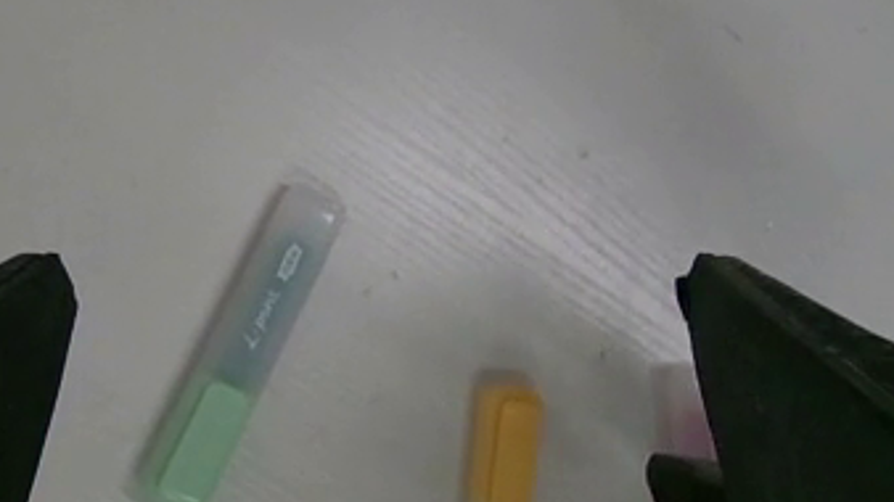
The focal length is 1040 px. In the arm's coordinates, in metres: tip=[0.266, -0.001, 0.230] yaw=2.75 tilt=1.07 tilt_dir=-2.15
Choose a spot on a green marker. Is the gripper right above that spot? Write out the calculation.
Green marker: pixel (178, 476)
Going straight down, the gripper lands at: (201, 302)
Gap right in the image ~ -0.008 m
Gap up in the image ~ -0.056 m
Image right, in the arm's axes = (cos(yaw), sin(yaw)) = (cos(2.75), sin(2.75)) = (-0.924, 0.382)
Image up, in the arm's axes = (-sin(yaw), cos(yaw)) = (-0.382, -0.924)
Move = gap right * image right + gap up * image up = -0.008 * (-0.924, 0.382) + (-0.056) * (-0.382, -0.924) = (0.029, 0.049) m
New position = tip + move = (0.266, -0.001) + (0.029, 0.049) = (0.295, 0.048) m
Length of the move = sqrt(0.029**2 + 0.049**2) = 0.057 m
Lined up (within 0.02 m)? 0.057 >= 0.02, so no
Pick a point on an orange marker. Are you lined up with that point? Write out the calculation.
Orange marker: pixel (506, 400)
Going straight down, the gripper lands at: (201, 302)
Gap right in the image ~ 0.109 m
Gap up in the image ~ -0.035 m
Image right, in the arm's axes = (cos(yaw), sin(yaw)) = (cos(2.75), sin(2.75)) = (-0.924, 0.382)
Image up, in the arm's axes = (-sin(yaw), cos(yaw)) = (-0.382, -0.924)
Move = gap right * image right + gap up * image up = 0.109 * (-0.924, 0.382) + (-0.035) * (-0.382, -0.924) = (-0.087, 0.074) m
New position = tip + move = (0.266, -0.001) + (-0.087, 0.074) = (0.179, 0.073) m
Length of the move = sqrt((-0.087)**2 + 0.074**2) = 0.114 m
Lined up (within 0.02 m)? 0.114 >= 0.02, so no
